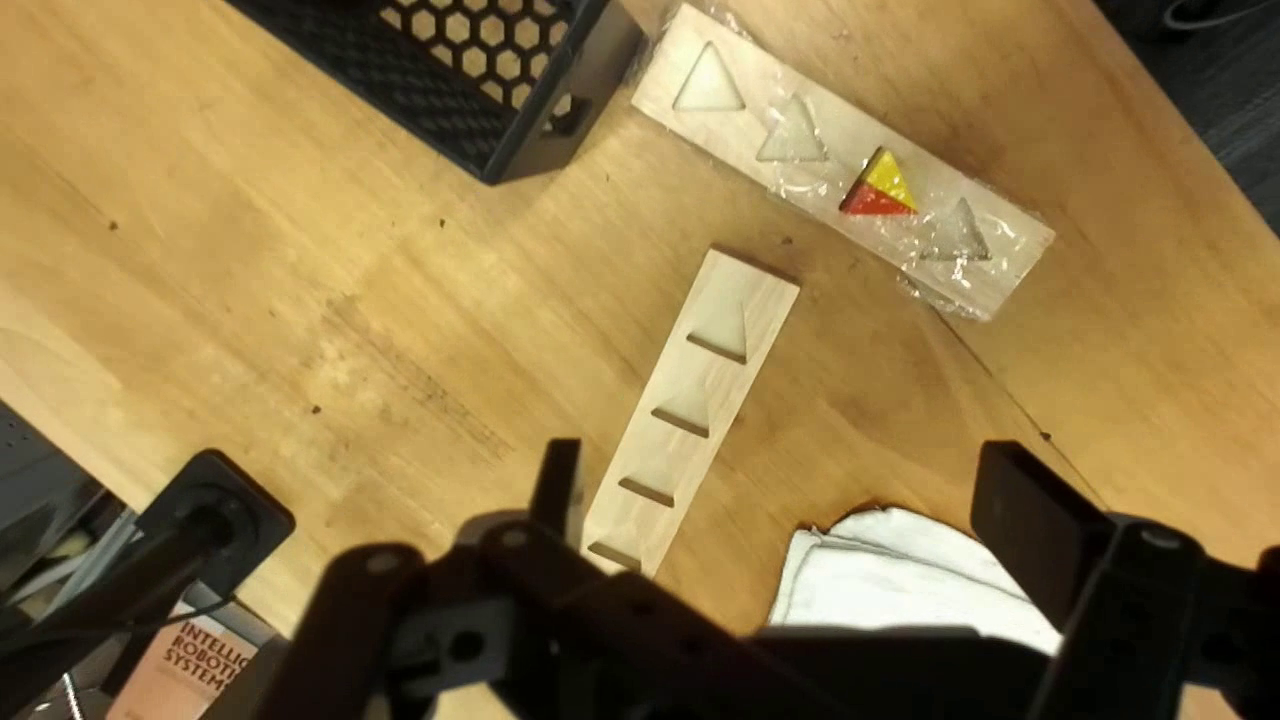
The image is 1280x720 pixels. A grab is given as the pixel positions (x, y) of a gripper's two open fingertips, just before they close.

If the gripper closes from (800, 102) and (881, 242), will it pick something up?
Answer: No

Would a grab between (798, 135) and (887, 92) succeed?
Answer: No

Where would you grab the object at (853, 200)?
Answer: [[838, 236], [907, 135]]

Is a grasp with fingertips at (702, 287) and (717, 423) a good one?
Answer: No

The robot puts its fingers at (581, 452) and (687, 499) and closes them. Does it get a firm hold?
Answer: No

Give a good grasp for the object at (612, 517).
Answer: [[622, 392], [737, 442]]

